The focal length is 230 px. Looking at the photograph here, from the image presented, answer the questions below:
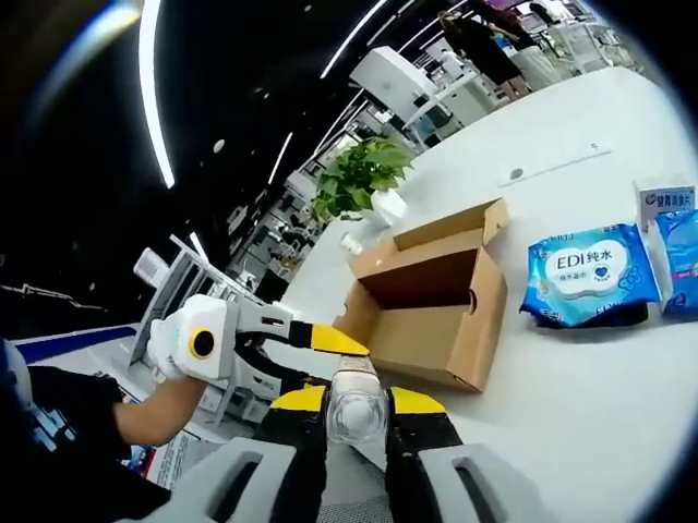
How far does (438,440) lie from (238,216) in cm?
643.8

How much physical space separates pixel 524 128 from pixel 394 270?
60.4cm

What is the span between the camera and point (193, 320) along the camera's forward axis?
15.4 cm

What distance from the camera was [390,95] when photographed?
400.8 cm

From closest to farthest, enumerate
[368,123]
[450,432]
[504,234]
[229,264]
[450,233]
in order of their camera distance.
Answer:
[450,432] → [504,234] → [450,233] → [368,123] → [229,264]

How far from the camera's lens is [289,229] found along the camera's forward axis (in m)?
5.966

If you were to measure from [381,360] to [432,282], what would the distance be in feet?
0.487

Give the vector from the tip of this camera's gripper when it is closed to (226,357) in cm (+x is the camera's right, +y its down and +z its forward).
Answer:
(-13.5, 1.7, 5.5)

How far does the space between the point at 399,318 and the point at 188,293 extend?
3.300 m

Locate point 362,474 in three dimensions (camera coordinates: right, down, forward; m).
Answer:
(0.007, 0.297, 0.261)

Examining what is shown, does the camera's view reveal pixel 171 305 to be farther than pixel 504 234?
Yes

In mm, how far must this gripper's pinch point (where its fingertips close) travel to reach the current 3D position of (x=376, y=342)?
336

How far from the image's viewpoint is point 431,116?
136.93 inches

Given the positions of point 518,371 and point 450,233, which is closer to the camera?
point 518,371

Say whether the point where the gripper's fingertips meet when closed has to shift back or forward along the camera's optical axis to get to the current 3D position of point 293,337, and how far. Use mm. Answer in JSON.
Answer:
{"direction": "forward", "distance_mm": 60}

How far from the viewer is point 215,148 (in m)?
2.621

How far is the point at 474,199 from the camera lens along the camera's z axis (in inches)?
18.31

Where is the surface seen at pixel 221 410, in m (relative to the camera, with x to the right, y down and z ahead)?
(-1.351, 1.291, 1.734)

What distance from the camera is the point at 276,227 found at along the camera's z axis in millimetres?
6097

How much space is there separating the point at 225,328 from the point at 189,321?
0.037 meters

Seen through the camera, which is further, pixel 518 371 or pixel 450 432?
pixel 518 371

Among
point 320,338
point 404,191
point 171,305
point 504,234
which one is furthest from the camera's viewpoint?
point 171,305

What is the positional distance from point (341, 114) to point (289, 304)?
5.681m

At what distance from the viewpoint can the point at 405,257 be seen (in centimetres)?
43.4

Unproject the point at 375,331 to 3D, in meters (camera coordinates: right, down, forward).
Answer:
(0.038, 0.108, 0.479)

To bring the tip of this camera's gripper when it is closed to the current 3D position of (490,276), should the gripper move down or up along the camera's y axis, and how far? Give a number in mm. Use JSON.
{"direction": "up", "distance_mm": 61}

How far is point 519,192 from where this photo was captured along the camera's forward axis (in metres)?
0.348
